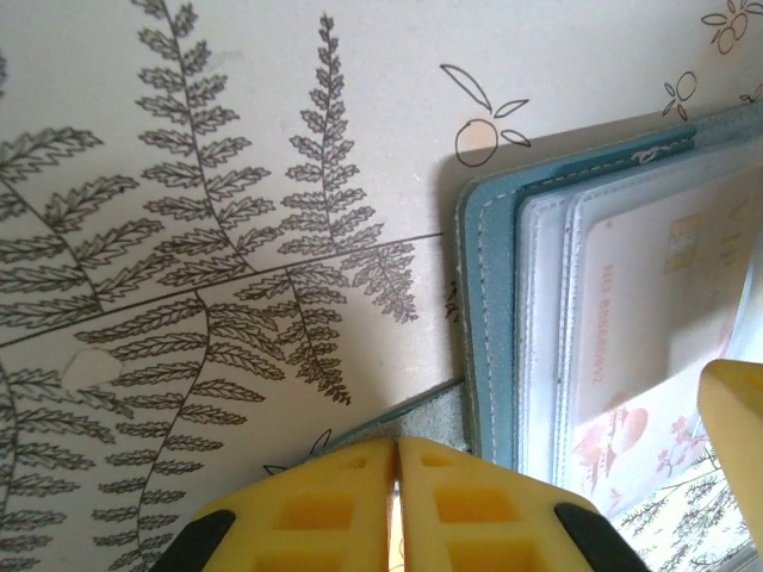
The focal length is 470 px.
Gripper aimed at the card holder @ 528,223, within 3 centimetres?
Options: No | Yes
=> No
